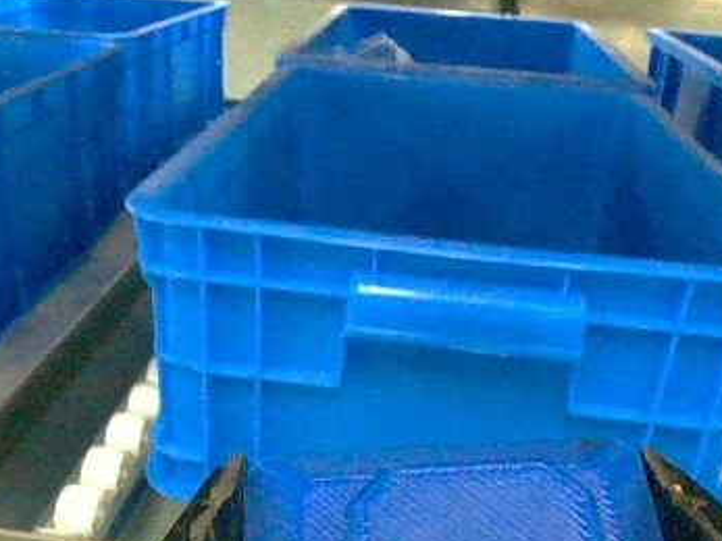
I'm wondering how far the blue bin near 475,277 is from the spot at pixel 700,165.
Answer: approx. 25.1 centimeters
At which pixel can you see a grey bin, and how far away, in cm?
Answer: no grey bin in view
Is it the spot at pixel 269,127 or the spot at pixel 685,169 that's farther from the camera?
Answer: the spot at pixel 269,127
